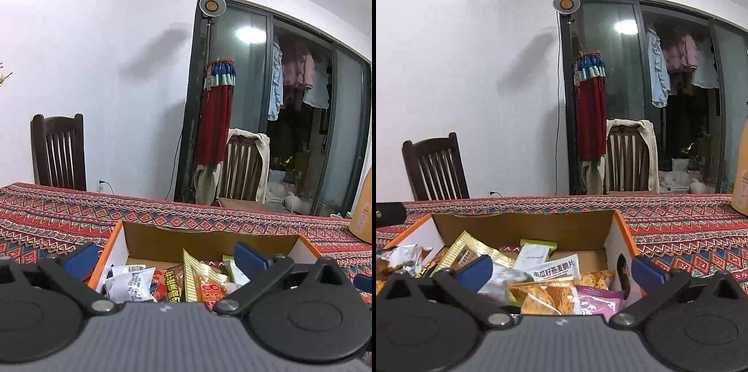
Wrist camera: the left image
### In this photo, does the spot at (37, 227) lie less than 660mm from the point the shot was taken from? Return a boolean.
True

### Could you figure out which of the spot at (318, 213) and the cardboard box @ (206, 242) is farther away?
The spot at (318, 213)

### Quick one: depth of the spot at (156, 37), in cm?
Approximately 153.1cm

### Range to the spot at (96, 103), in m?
Approximately 1.217m

